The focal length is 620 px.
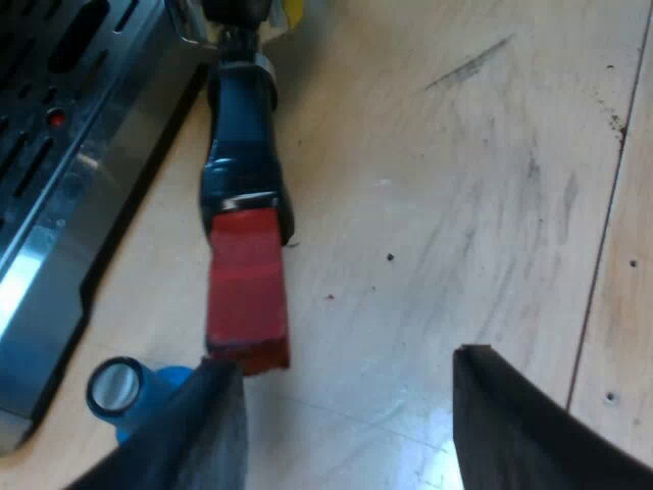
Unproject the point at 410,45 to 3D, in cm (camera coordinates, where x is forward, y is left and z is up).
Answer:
(39.6, -4.8, 13.7)

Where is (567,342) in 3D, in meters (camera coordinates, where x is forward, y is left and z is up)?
(0.301, -0.113, -0.040)

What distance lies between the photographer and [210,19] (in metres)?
0.262

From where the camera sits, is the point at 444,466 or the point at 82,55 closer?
the point at 444,466

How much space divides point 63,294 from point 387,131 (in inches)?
7.83

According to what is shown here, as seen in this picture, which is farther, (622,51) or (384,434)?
(622,51)

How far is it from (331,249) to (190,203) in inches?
3.51

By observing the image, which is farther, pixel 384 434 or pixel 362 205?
pixel 362 205

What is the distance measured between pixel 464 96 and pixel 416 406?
0.190 meters

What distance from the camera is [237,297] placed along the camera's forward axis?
6.77 inches

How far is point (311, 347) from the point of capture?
314mm

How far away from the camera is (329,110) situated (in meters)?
0.380

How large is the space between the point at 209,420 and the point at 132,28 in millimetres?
307

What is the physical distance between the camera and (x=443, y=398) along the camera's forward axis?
29.6 centimetres

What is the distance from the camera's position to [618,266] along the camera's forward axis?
0.315 meters

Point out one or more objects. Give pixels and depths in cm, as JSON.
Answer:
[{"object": "steel espresso machine", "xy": [61, 153], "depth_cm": 31.2}, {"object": "round metal holder", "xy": [191, 20], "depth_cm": 27.1}, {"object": "small blue tamper", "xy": [133, 393], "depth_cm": 24.0}]

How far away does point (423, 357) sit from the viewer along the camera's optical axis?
305 mm

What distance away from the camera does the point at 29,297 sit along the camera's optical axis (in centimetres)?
28.6
